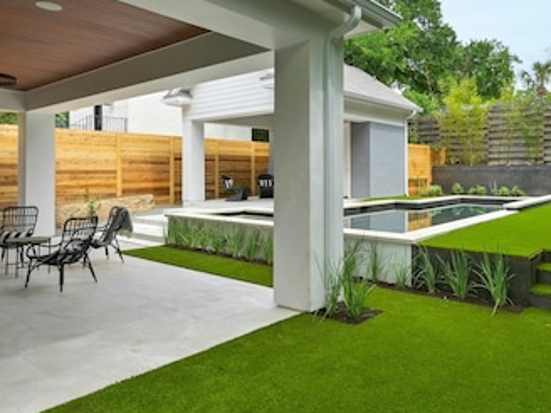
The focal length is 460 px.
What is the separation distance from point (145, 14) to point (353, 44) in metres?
17.6

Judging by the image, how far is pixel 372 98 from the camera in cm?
1157

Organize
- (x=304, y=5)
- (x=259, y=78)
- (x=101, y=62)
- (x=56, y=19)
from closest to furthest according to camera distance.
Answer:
(x=304, y=5), (x=56, y=19), (x=101, y=62), (x=259, y=78)

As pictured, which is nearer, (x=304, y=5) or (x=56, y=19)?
(x=304, y=5)

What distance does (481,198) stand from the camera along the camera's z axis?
12.1 m

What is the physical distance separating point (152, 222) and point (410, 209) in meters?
5.93

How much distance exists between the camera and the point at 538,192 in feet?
41.4

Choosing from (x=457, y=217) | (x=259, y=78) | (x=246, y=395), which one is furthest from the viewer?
(x=259, y=78)

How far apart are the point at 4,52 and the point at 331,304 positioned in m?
5.40

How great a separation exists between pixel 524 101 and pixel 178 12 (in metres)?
12.2

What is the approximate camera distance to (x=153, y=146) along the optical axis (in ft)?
45.6

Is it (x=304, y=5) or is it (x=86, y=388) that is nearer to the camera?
(x=86, y=388)

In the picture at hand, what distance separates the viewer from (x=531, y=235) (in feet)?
18.8

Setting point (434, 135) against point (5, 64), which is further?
point (434, 135)

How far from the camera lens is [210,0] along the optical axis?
3.46 m

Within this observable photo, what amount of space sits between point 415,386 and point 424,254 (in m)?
2.42

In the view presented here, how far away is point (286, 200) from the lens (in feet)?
15.5

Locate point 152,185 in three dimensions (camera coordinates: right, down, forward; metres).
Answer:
(-3.41, -0.68, 13.97)

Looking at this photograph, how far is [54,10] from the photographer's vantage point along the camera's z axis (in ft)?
15.6

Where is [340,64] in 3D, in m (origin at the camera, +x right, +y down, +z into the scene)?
(0.70, -1.50, 4.64)

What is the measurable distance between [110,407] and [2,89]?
8.18m

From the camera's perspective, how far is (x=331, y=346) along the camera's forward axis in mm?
3776

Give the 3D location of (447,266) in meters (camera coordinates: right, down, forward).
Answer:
(1.95, 0.66, 4.94)
